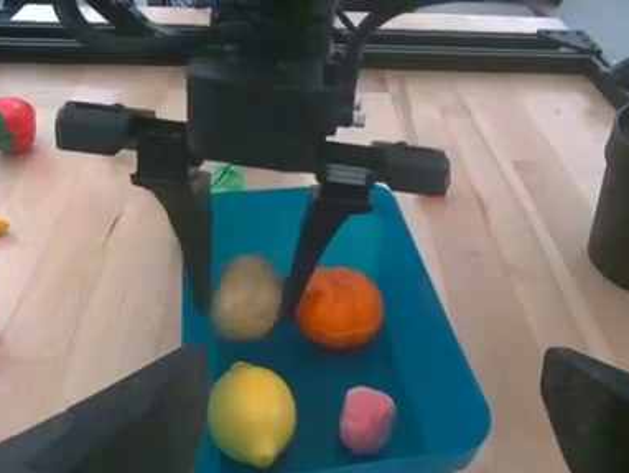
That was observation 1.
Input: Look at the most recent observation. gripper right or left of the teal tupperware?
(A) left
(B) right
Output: (A)
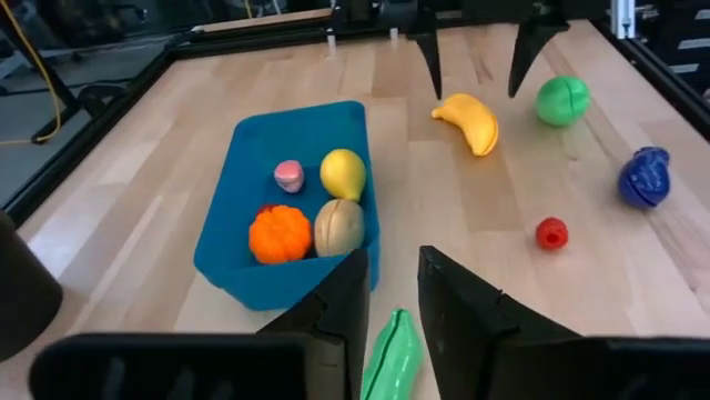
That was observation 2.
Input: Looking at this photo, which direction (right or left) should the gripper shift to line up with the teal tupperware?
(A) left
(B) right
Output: (A)
